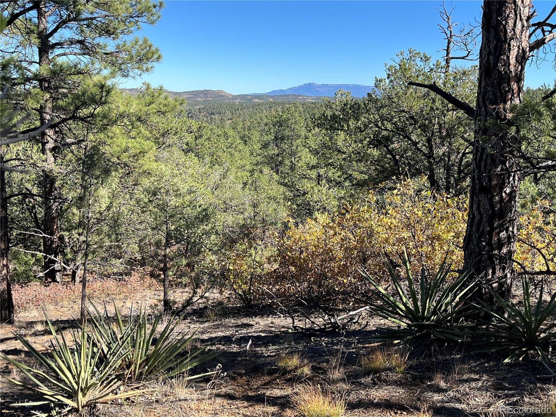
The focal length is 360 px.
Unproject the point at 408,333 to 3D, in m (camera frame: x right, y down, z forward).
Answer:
(1.37, 1.32, 3.77)

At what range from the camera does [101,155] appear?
24.5ft

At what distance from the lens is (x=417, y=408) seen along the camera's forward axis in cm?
267

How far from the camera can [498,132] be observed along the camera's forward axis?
3.22m

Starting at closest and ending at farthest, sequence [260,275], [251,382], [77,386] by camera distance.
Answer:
[77,386] → [251,382] → [260,275]

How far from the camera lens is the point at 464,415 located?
252cm

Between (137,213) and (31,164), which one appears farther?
(137,213)

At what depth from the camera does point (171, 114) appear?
16.3 metres

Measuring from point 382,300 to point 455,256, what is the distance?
87.8 inches

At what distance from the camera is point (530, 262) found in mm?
5438

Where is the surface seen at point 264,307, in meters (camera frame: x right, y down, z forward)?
(-0.32, 2.42, 8.70)

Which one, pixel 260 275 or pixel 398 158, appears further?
pixel 398 158

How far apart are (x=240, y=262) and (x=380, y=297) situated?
4805mm

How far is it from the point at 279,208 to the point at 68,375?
1859 cm

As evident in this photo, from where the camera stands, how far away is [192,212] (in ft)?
30.1

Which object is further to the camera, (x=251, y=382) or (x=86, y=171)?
(x=86, y=171)

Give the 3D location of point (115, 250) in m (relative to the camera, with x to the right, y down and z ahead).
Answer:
(-4.92, 1.26, 10.82)

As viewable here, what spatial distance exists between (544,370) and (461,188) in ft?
26.1

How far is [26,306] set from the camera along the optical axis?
412 inches

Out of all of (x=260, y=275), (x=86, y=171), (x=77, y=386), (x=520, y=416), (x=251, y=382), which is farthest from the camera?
(x=260, y=275)

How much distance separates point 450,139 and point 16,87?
1025 centimetres

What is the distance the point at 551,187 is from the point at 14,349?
37.3 ft

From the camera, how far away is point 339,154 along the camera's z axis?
12.4 meters
